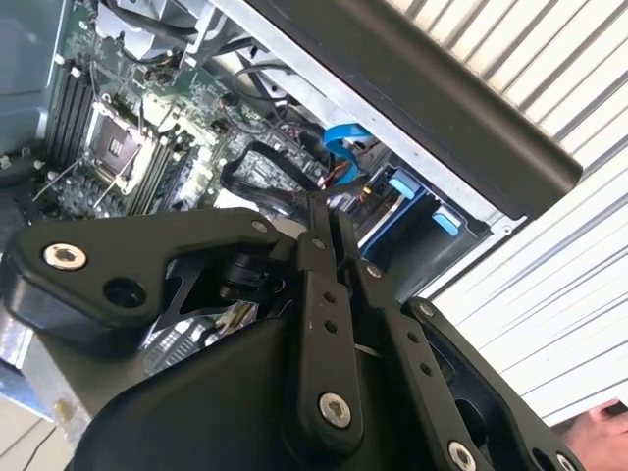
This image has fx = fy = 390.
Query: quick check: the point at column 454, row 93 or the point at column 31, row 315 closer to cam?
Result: the point at column 31, row 315
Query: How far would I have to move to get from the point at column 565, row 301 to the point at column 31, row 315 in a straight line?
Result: approx. 43.5 cm
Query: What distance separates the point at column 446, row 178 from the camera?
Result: approx. 19.6 cm
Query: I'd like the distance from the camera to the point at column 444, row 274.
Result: approx. 22.4 cm
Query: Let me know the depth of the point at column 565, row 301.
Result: approx. 37.9 cm
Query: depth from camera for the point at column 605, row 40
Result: approx. 27.7 cm
